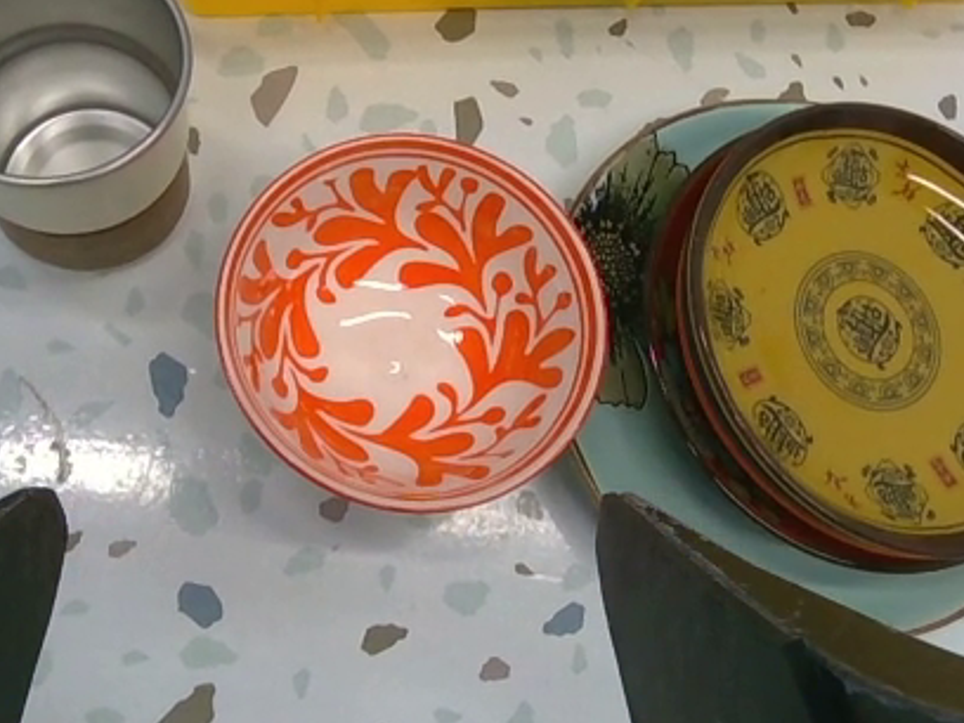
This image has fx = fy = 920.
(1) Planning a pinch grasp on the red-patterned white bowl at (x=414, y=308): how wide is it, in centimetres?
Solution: 11.2 cm
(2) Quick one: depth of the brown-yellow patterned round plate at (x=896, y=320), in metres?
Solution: 0.305 m
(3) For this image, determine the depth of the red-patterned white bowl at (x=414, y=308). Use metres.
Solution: 0.312 m
